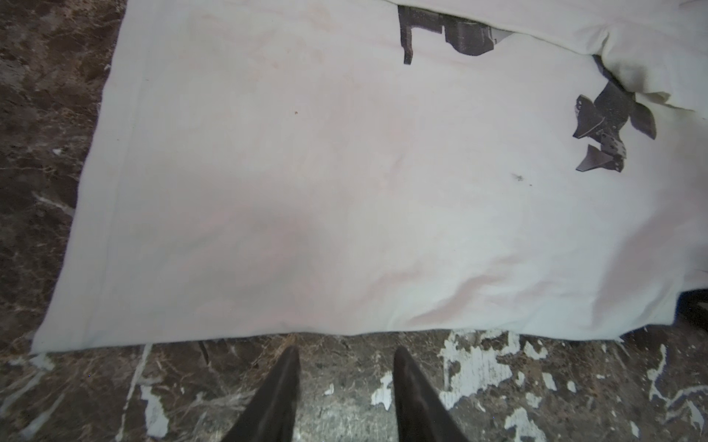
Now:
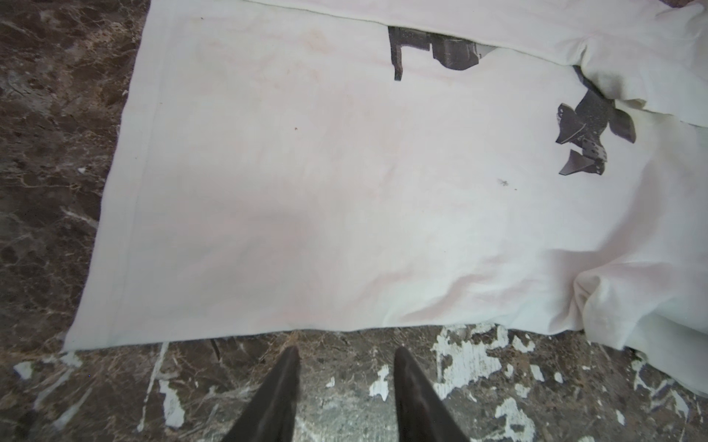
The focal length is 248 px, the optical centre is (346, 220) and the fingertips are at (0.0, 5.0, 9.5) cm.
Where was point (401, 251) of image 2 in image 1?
[408, 249]
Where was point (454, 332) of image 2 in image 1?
[463, 336]
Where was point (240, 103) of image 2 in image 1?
[235, 83]
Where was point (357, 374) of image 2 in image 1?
[358, 381]
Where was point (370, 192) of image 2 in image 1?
[375, 185]
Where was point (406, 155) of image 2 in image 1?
[415, 146]
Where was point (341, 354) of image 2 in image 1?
[341, 359]
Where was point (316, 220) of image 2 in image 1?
[315, 215]
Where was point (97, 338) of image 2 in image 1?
[71, 339]
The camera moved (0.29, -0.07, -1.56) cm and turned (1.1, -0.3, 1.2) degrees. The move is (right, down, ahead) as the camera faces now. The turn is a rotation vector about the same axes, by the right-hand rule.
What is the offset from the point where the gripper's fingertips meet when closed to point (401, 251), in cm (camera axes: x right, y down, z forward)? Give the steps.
Same point in image 1: (408, 249)
Lens distortion: small
Without the rotation = (408, 249) rotated by (-1.1, 0.3, -1.2) degrees = (410, 253)
Disparity in x = 410 - 401 = 9 px, too small to triangulate
Estimated depth ≈ 19.8 cm
Right of the camera ≈ 4.4 cm
Down from the camera ≈ 2.3 cm
From the fingertips = (right, down, depth) - fingertips = (4.4, 2.3, 19.8) - (0.0, 5.0, 9.5) = (4.4, -2.7, 10.3) cm
Between the fingers? no
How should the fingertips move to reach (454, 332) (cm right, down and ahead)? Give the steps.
Same point in image 1: (463, 336)
Lens distortion: small
Without the rotation = (463, 336) rotated by (-1.1, 0.3, -1.2) degrees = (468, 340)
Disparity in x = 468 - 454 = 14 px
Pixels from centre = 468 - 346 = 122 px
Depth = (focal length · move right - pixels from centre · move ahead) / disparity = (248 · 0.29 - 122 · (-1.56)) / 14 = (71.92 - (-190.32)) / 14 = 262.24 / 14 = 18.7 cm
Right of the camera ≈ 8.2 cm
Down from the camera ≈ 7.9 cm
From the fingertips = (right, down, depth) - fingertips = (8.2, 7.9, 18.7) - (0.0, 5.0, 9.5) = (8.2, 2.9, 9.2) cm
Between the fingers? no
